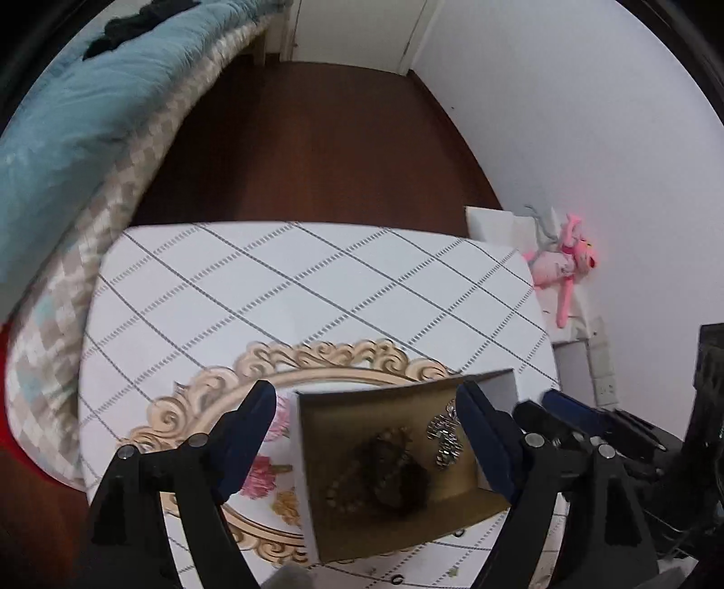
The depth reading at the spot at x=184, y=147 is 82 centimeters.
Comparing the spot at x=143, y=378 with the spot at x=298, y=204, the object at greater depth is the spot at x=298, y=204.
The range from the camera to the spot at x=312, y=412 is 22 centimeters.
